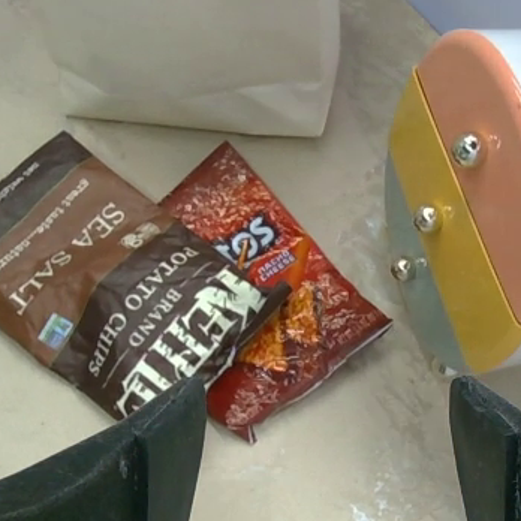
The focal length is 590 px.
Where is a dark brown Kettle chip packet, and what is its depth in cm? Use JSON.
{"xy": [68, 258], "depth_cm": 48.5}
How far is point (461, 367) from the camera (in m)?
0.445
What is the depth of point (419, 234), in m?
0.458
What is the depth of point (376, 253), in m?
0.572
